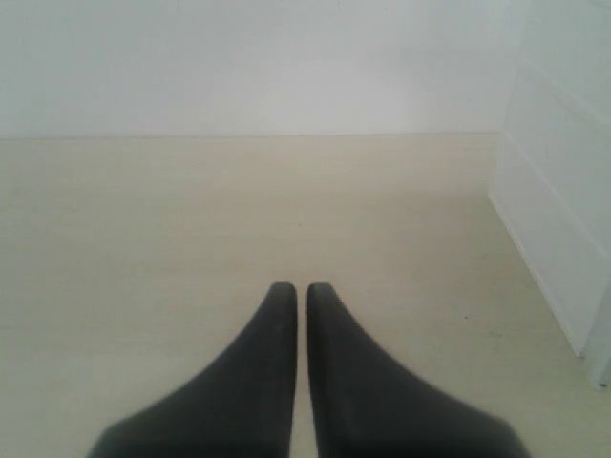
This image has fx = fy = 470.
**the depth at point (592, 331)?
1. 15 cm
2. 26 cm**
2. 26 cm

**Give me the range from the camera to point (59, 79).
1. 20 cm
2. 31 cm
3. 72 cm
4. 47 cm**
4. 47 cm

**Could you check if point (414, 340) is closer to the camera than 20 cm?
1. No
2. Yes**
1. No

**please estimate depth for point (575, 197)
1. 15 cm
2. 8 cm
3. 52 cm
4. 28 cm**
4. 28 cm

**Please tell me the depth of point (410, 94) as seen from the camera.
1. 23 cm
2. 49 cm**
2. 49 cm

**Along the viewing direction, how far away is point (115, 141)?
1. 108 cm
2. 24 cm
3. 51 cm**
3. 51 cm

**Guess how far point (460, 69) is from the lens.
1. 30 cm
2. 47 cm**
2. 47 cm

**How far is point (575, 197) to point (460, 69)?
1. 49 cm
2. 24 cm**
2. 24 cm

